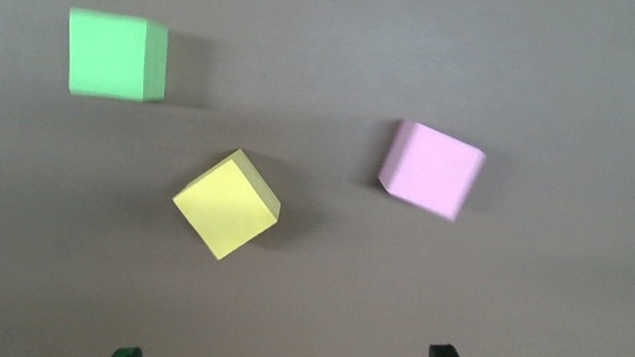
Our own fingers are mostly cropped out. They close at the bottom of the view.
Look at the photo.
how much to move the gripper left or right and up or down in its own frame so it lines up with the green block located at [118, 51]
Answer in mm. Move 141 mm to the left and 130 mm up.
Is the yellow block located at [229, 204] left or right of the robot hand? That's left.
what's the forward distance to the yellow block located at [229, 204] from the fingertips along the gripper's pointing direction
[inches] About 9.2 in.
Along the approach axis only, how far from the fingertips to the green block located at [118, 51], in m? Still 0.223 m.
